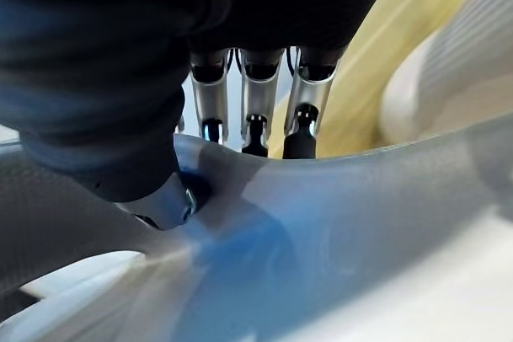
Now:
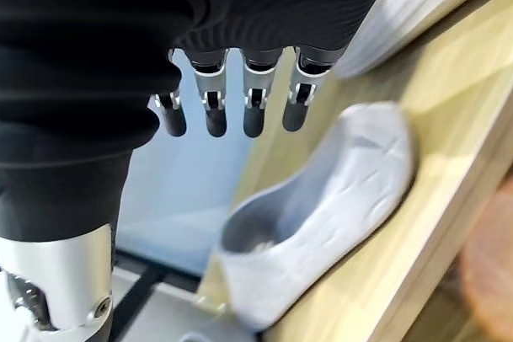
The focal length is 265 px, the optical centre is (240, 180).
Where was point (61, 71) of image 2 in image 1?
on the gripper
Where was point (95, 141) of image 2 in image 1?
on the gripper
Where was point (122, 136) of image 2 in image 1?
on the gripper
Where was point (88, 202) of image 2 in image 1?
on the gripper
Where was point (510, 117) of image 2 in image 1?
out of view
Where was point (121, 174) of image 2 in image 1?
on the gripper
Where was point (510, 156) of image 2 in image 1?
out of view
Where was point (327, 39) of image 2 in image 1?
on the gripper
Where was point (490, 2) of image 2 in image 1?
out of view
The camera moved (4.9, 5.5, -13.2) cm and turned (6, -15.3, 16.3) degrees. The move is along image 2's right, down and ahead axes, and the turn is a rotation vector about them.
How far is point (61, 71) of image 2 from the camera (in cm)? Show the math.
Match in image 1: it moves with the camera, so can't triangulate
Depth ≈ 4.4 cm
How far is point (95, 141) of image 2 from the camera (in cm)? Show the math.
Match in image 1: it moves with the camera, so can't triangulate
Depth ≈ 5.3 cm
